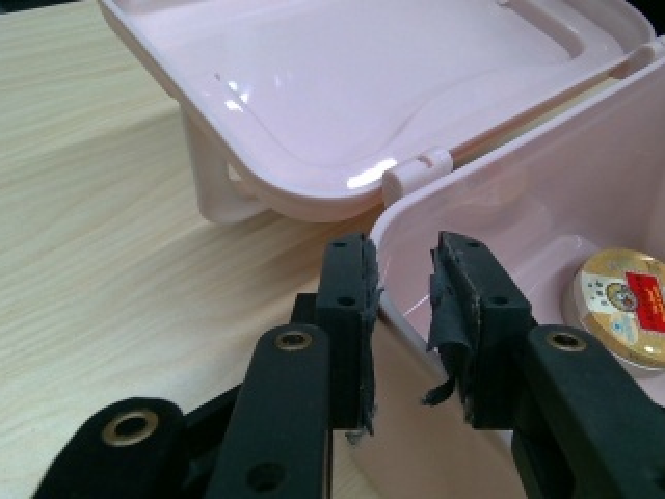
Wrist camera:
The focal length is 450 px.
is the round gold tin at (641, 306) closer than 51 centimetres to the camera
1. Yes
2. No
1. Yes
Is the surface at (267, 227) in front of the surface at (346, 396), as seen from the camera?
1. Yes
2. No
2. No
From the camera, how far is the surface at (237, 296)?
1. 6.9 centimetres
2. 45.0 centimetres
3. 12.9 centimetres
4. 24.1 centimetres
4. 24.1 centimetres
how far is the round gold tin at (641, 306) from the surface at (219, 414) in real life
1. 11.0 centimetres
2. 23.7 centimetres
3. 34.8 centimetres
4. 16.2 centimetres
2. 23.7 centimetres
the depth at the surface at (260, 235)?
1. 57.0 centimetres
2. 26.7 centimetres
2. 26.7 centimetres
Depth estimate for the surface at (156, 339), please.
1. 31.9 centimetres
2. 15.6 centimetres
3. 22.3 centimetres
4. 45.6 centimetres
3. 22.3 centimetres
